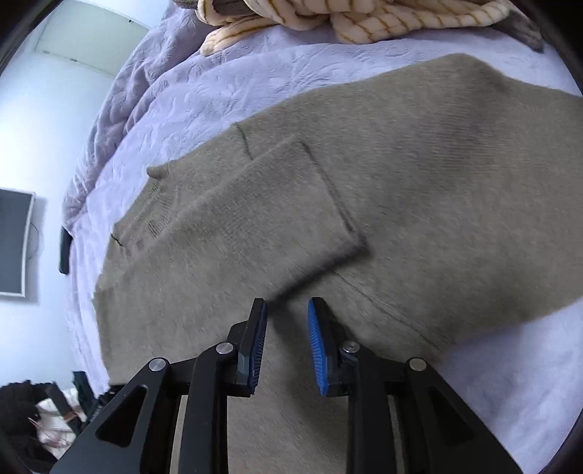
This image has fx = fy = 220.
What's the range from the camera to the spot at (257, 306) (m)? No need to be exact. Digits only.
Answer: 0.11
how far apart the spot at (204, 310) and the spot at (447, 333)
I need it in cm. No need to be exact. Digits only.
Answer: 15
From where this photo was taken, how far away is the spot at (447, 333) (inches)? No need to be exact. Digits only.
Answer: 3
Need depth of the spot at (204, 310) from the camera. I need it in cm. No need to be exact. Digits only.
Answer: 15
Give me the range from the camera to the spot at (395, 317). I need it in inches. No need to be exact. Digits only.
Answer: 4
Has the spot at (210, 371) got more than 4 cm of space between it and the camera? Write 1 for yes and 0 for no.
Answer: 1
